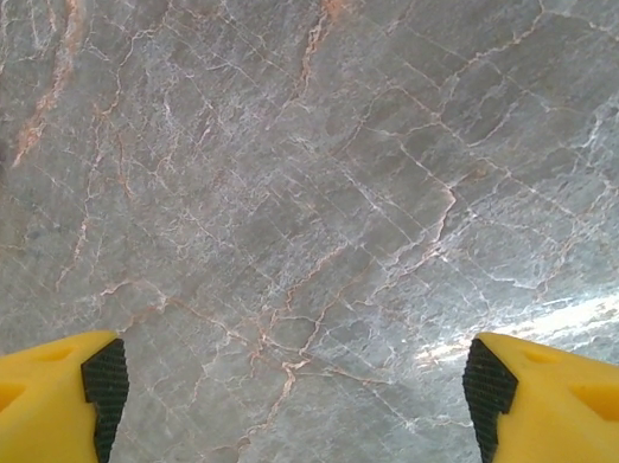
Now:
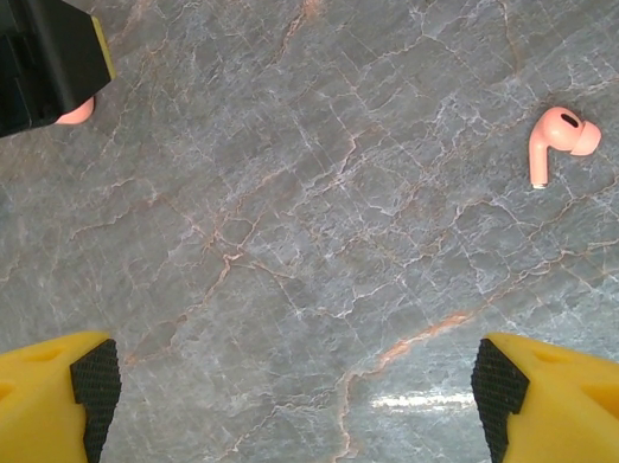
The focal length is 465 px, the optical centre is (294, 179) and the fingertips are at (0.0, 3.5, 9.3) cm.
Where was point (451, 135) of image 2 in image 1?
out of view
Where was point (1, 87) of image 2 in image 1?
out of view
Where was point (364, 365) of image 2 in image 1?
out of view
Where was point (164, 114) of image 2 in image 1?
[146, 193]
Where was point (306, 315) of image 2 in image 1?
[422, 427]
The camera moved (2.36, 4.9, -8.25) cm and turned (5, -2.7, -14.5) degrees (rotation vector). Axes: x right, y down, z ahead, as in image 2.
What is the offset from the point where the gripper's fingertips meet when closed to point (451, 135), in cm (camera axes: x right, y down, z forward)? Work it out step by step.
Same point in image 1: out of view, so can't triangulate
Depth ~ 20.5 cm
Right of the camera = (x - centre x) * depth / focal length = (451 - 294) * 20.5 / 465 = 6.9 cm
Down from the camera = (y - centre y) * depth / focal length = (135 - 179) * 20.5 / 465 = -1.9 cm
Offset = (right, down, depth) - fingertips = (6.9, -1.9, 20.5) - (0.0, 3.5, 9.3) = (6.9, -5.4, 11.2) cm
Is that point where the fingertips would close? no
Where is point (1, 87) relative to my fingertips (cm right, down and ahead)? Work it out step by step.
Same point in image 1: out of view, so can't triangulate
Depth ~ 21.3 cm
Right of the camera ~ -13.6 cm
Down from the camera ~ -4.3 cm
Offset = (right, down, depth) - fingertips = (-13.6, -4.3, 21.3) - (0.0, 3.5, 9.3) = (-13.6, -7.8, 12.0) cm
Is that point where the fingertips would close? no
